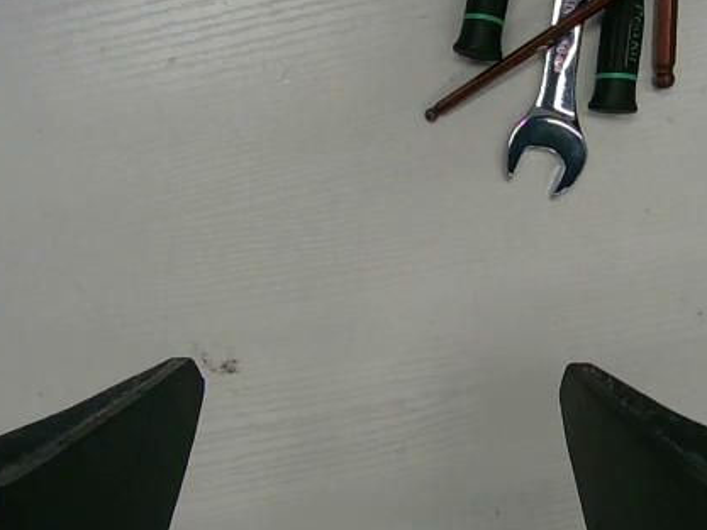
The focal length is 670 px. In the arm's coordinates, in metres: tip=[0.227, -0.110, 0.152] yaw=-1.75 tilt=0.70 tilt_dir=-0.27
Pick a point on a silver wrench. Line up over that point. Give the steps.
Silver wrench: at (546, 138)
Spot straight below the gripper: (369, 280)
Error right in the picture ≈ 0.074 m
Error up in the picture ≈ 0.059 m
Picture right, in the arm's axes = (cos(yaw), sin(yaw)) = (cos(-1.75), sin(-1.75)) = (-0.178, -0.984)
Picture up, in the arm's axes = (-sin(yaw), cos(yaw)) = (0.984, -0.178)
Move = error right · picture right + error up · picture up = 0.074 · (-0.178, -0.984) + 0.059 · (0.984, -0.178) = (0.045, -0.083) m
Goal = tip + move = (0.227, -0.110) + (0.045, -0.083) = (0.272, -0.193) m
Distance to move = √(0.045² + (-0.083)²) = 0.094 m
Already lined up (within 0.02 m)? 0.094 ≥ 0.02, so no
